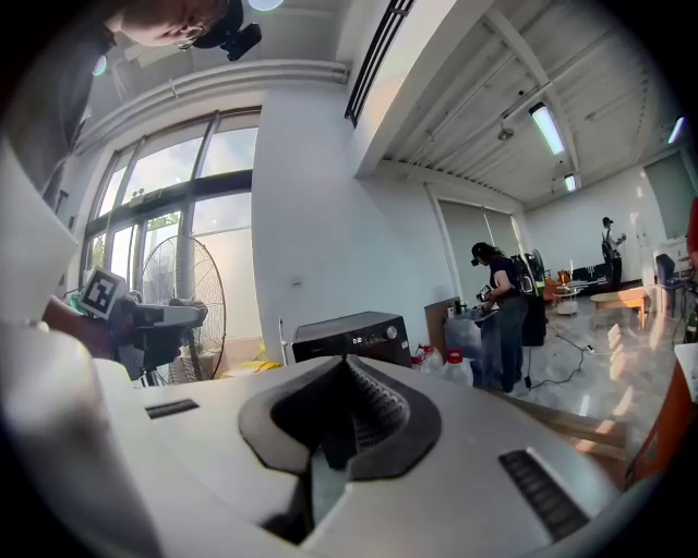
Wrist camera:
[INFO] more distant of the spot at pixel x=485, y=241 / the spot at pixel x=287, y=329: the spot at pixel x=485, y=241
[INFO] camera range to the black washing machine: 2.5 feet
